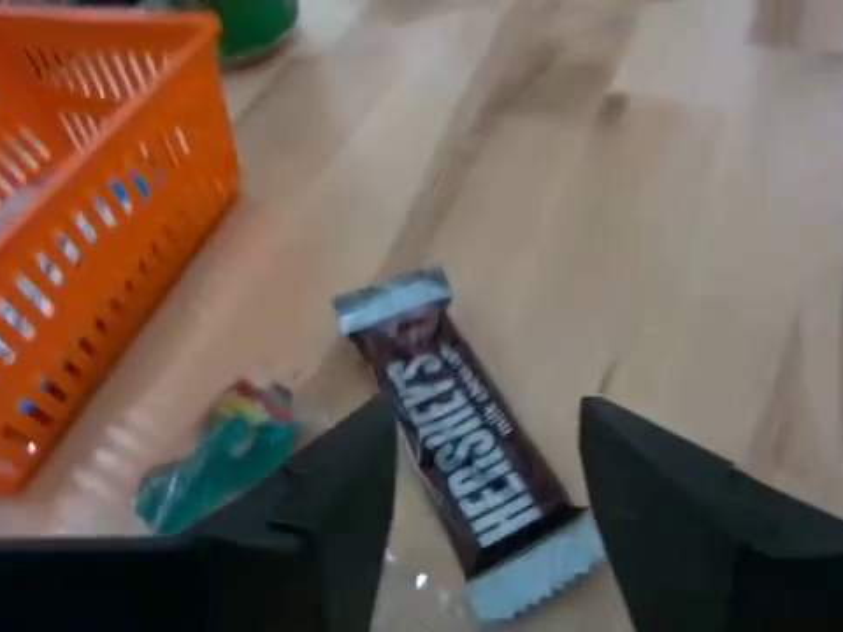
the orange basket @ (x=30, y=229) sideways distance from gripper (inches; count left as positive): 4.1
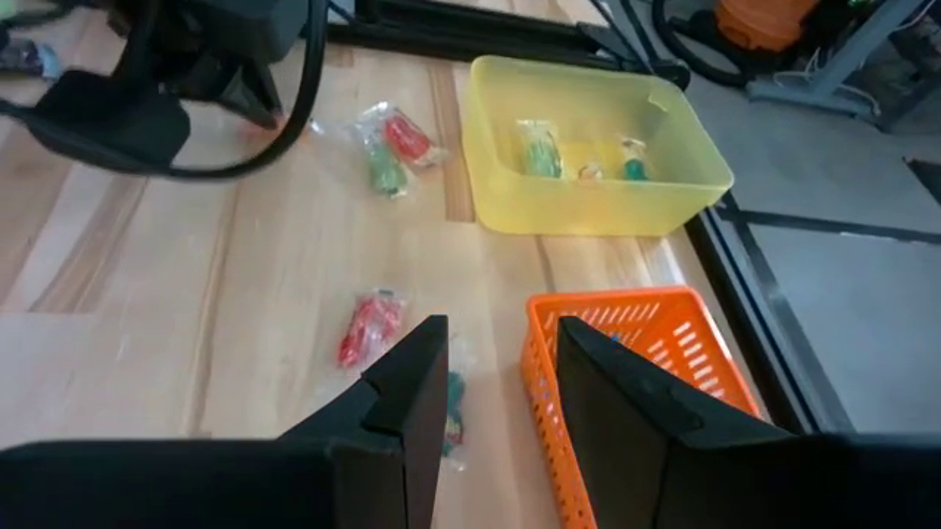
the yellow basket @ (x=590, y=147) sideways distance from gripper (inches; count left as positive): -3.9
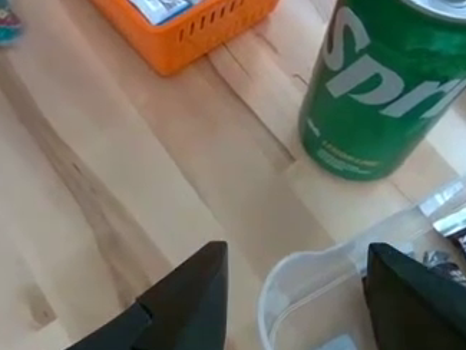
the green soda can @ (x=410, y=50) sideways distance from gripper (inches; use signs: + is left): -1.6
